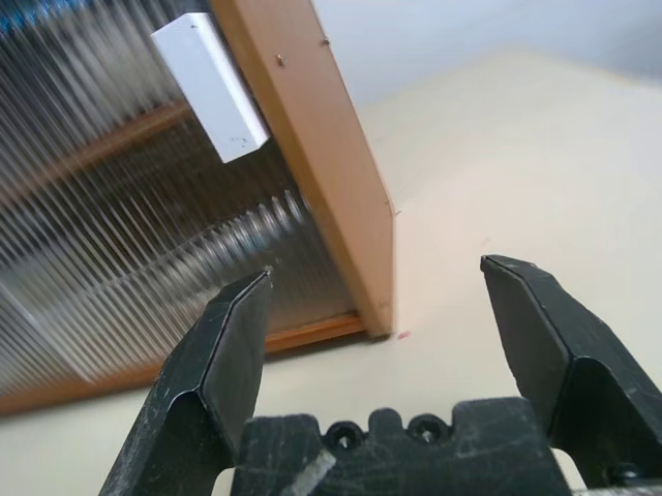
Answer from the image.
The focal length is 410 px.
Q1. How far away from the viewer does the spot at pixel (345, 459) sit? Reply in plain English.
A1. The spot at pixel (345, 459) is at a depth of 5.8 cm.

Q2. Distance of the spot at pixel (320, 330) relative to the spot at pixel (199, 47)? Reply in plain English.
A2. From the spot at pixel (199, 47) to the spot at pixel (320, 330) it is 14.9 cm.

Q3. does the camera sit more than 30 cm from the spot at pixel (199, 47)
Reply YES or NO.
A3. NO

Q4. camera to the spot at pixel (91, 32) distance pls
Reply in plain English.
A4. Along the camera's viewing axis, the spot at pixel (91, 32) is 16.9 cm out.

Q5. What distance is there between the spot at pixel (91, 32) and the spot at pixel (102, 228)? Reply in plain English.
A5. The distance separating the spot at pixel (91, 32) and the spot at pixel (102, 228) is roughly 9.5 cm.

